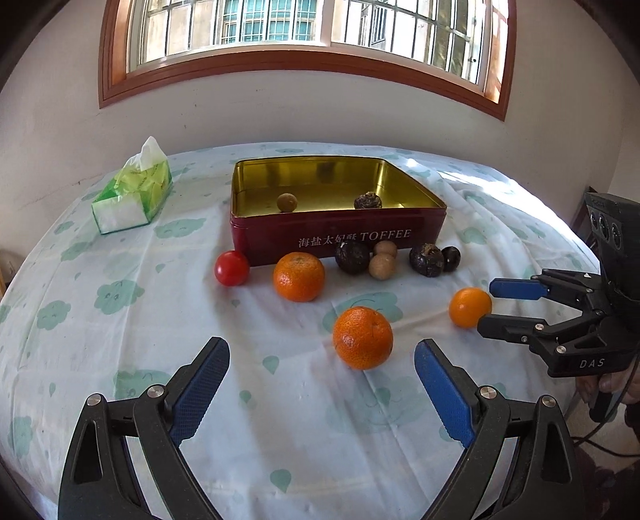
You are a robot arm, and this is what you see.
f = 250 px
Quick check: is the mandarin narrow enough for fingers that open to 2cm? Answer in JSON.

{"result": false}

The tomato at <232, 268> is fixed in place; which horizontal direction should the tissue pack be shifted to reach it? Answer in JSON.

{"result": "right"}

When the tissue pack is moved to the tan longan, does it go right or left in the photo? Answer in JSON.

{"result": "right"}

Which vertical direction in the frame gets the tissue pack over to the mandarin? Answer in JSON.

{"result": "down"}

For the tomato at <232, 268> to end up at the tin at <338, 236>, does it shift right or left? Answer in JSON.

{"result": "right"}

